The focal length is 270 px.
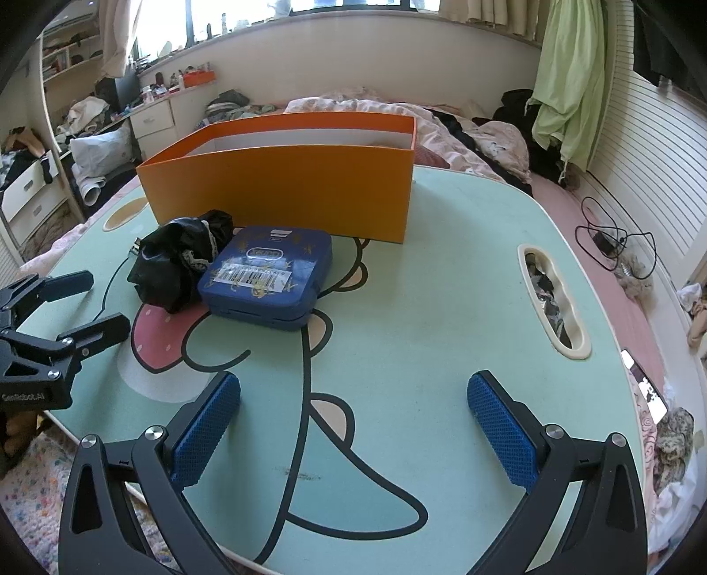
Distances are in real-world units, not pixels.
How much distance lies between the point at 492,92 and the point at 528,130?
43.1 centimetres

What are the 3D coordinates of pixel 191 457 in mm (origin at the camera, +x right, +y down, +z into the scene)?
(-50, 50, 61)

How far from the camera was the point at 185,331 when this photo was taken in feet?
0.44

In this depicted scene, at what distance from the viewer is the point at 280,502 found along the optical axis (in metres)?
0.08

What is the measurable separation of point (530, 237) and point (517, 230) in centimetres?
1.4

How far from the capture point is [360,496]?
0.08m

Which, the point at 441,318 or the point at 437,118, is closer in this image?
the point at 441,318

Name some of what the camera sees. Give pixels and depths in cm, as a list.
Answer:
- table [442, 288]: 15.5 cm
- orange box [282, 190]: 16.5 cm

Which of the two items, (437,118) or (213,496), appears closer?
(213,496)

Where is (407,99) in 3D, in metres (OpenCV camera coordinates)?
(0.268, -0.966, 1.071)

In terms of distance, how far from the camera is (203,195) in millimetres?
175

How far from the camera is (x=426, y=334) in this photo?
134mm

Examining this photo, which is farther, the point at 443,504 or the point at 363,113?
the point at 363,113

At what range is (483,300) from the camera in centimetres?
14.9

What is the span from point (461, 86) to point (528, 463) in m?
1.45

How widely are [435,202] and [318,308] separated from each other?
0.15 m

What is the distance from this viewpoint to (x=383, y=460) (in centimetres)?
9.4

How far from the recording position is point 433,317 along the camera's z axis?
141 millimetres
